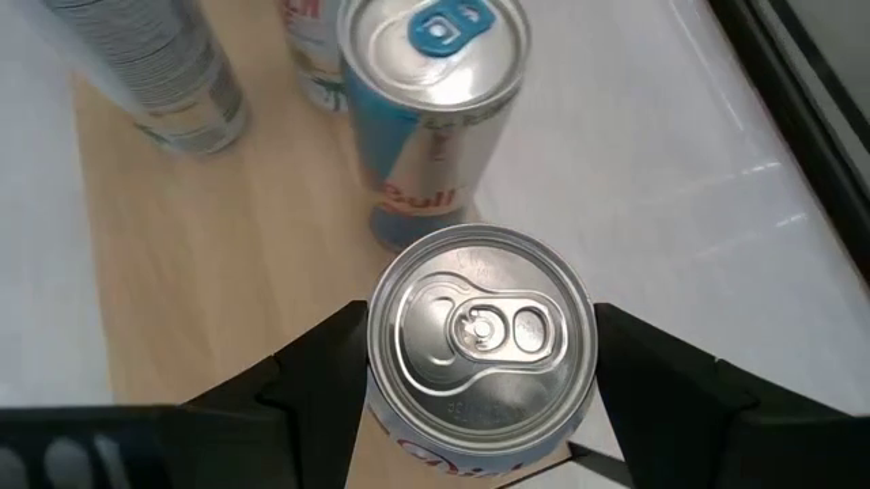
Measured at the fingertips, my distance to the can at (484, 334) is 0.3 inches.
The side-to-side move that centers the gripper on the silver canned beverage at (143, 48) is 4.9 inches left.
Along where the gripper points, the separation between its tips and the silver canned beverage at (143, 48) is 3.4 inches.
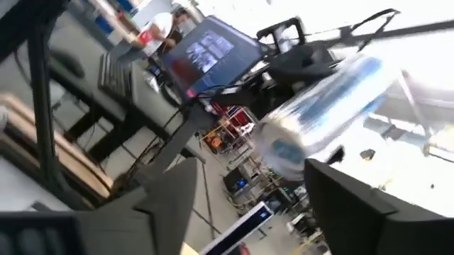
Measured at the fingertips, my distance to the silver canned beverage at (295, 132) is 2.0 inches.
